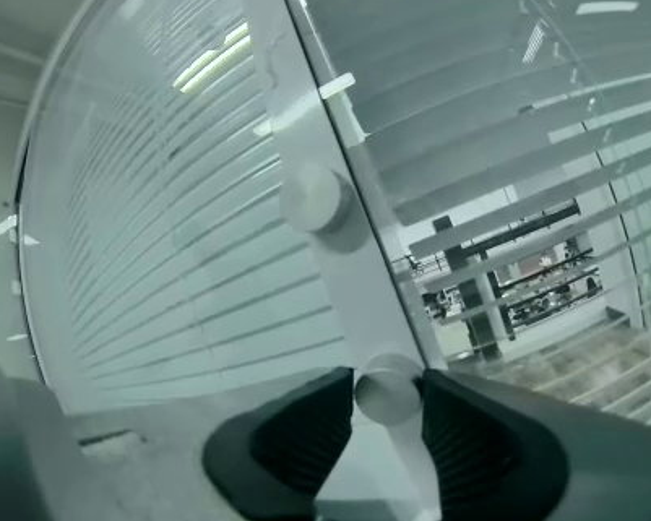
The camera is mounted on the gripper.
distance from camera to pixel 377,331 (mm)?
About 111 mm.
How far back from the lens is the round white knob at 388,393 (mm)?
Approximately 100 mm.
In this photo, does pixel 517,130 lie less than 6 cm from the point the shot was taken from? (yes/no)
No.
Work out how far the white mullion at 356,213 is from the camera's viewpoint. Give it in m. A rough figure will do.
Looks like 0.11 m.
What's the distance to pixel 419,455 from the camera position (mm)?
About 106 mm.
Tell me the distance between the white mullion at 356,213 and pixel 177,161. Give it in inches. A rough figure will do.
Estimated: 8 in.
